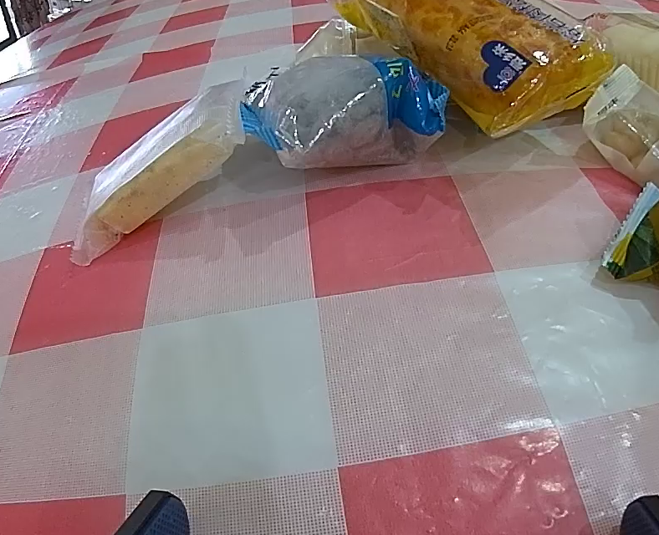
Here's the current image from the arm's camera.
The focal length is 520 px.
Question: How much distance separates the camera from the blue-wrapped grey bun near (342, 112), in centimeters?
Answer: around 17.1 centimeters

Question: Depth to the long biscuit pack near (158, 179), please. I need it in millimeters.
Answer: around 173 millimeters

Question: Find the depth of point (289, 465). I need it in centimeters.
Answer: around 11.8 centimeters

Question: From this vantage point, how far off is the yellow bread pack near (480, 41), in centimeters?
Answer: around 17.0 centimeters

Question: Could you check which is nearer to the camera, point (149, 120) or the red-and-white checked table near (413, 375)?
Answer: the red-and-white checked table near (413, 375)

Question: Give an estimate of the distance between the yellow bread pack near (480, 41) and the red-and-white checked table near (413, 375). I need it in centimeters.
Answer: around 12.2 centimeters

